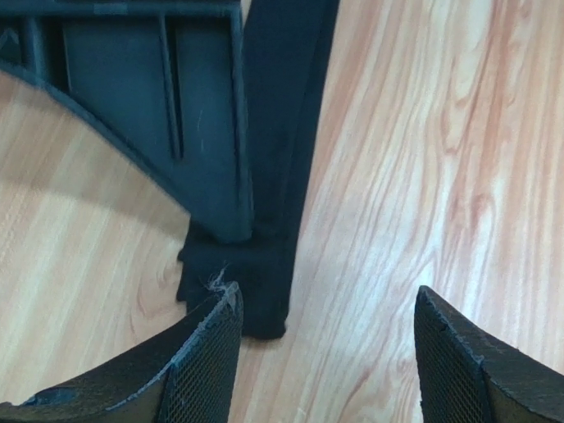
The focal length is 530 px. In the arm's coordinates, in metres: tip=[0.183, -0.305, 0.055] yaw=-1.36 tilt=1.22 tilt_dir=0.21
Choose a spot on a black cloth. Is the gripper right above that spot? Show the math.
Black cloth: at (291, 21)
Where the gripper would land: (326, 334)
Error right in the image ≈ -0.018 m
Error up in the image ≈ 0.140 m
Image right, in the arm's axes = (cos(yaw), sin(yaw)) = (cos(-1.36), sin(-1.36)) = (0.209, -0.978)
Image up, in the arm's axes = (-sin(yaw), cos(yaw)) = (0.978, 0.209)
Move = error right * image right + error up * image up = -0.018 * (0.209, -0.978) + 0.140 * (0.978, 0.209) = (0.133, 0.047) m
New position = tip + move = (0.183, -0.305) + (0.133, 0.047) = (0.316, -0.258) m
Length of the move = sqrt(0.133^2 + 0.047^2) = 0.141 m
Lined up (within 0.02 m)? 0.141 >= 0.02, so no
